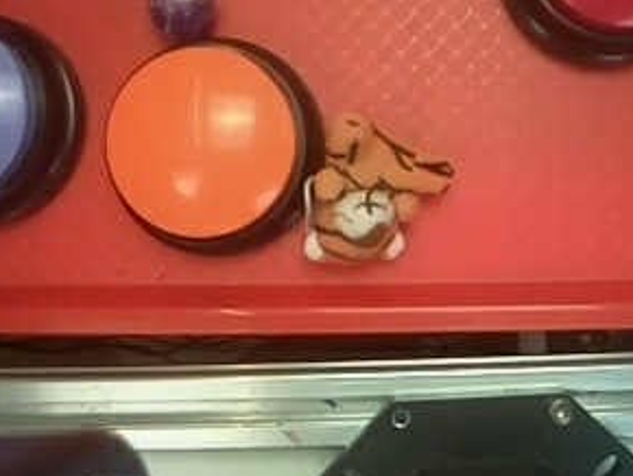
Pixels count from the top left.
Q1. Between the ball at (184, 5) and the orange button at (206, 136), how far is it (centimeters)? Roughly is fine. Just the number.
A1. 5

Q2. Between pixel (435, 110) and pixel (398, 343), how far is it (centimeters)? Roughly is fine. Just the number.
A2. 10

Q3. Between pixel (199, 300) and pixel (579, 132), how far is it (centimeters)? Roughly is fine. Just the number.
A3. 17

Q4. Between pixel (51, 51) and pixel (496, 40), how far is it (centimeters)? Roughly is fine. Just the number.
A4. 18

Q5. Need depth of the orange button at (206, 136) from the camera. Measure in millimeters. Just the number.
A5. 271

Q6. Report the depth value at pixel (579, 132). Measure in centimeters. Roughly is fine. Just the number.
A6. 29

